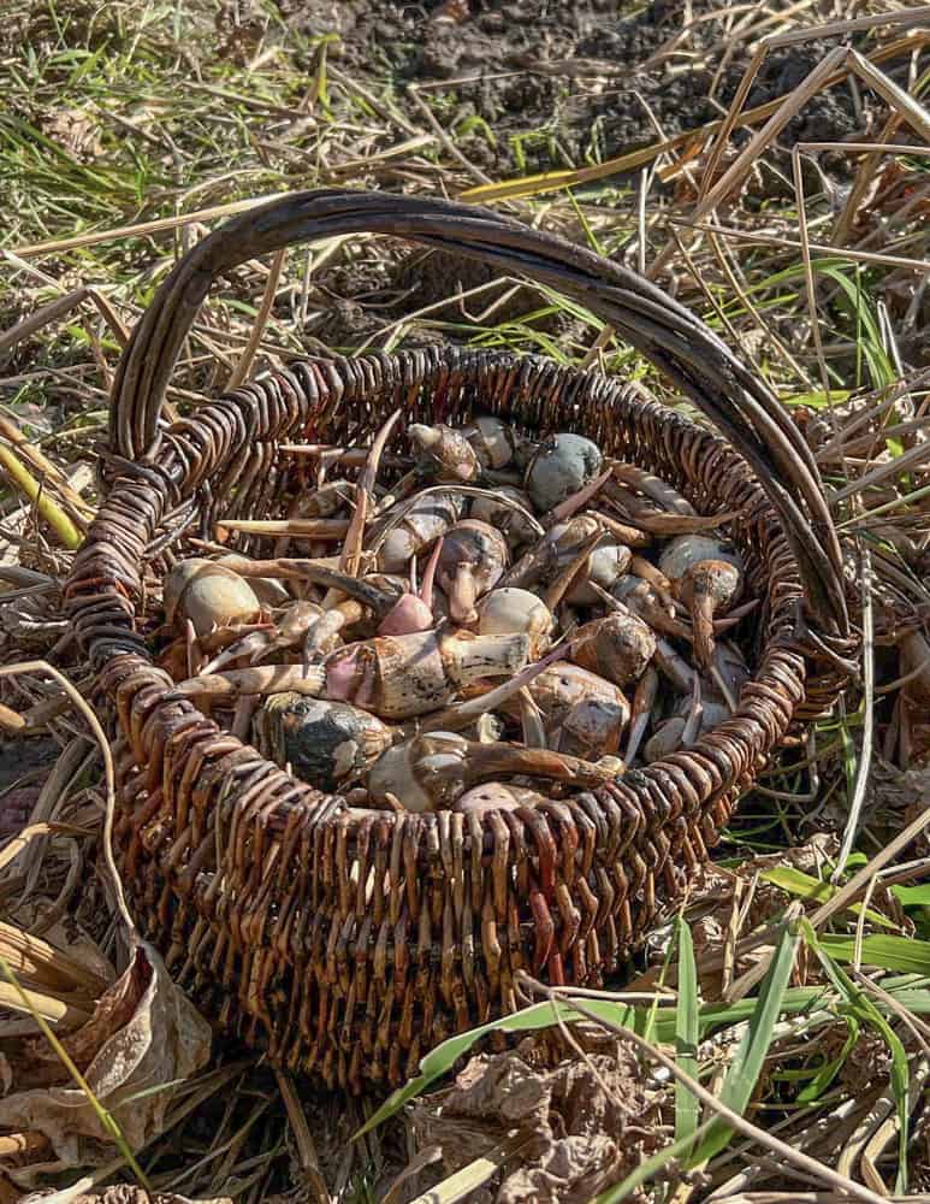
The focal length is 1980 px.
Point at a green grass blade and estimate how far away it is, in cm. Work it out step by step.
Position in the image: (888, 1036)
Opposite edges: (806, 922), (905, 1190)
Apparent span = sqrt((905 - 806)**2 + (1190 - 922)**2) = 286 px
Physical span ~ 11.5 cm
Distance from the camera = focal length * physical span / apparent span = 1980 * 11.5 / 286 = 79.6 cm
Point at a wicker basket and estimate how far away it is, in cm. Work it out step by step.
Position in the image: (409, 883)
Opposite edges: (301, 1069), (554, 238)
Apparent span = sqrt((554 - 301)**2 + (1069 - 238)**2) = 869 px
Physical span ~ 34.8 cm
Distance from the camera = focal length * physical span / apparent span = 1980 * 34.8 / 869 = 79.3 cm
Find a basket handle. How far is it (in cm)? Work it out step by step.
Position in the image: (531, 261)
Opposite edges: (188, 255), (801, 436)
Apparent span = sqrt((801 - 188)**2 + (436 - 255)**2) = 639 px
Physical span ~ 25.6 cm
Distance from the camera = focal length * physical span / apparent span = 1980 * 25.6 / 639 = 79.3 cm
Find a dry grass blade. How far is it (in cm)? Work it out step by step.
Position in the image: (142, 226)
Opposite edges: (12, 253), (282, 195)
Apparent span = sqrt((282 - 12)**2 + (253 - 195)**2) = 276 px
Physical span ~ 13.6 cm
Distance from the camera = focal length * physical span / apparent span = 1980 * 13.6 / 276 = 97.6 cm
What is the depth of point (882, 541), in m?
1.060
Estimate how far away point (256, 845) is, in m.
0.752
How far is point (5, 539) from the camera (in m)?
1.064
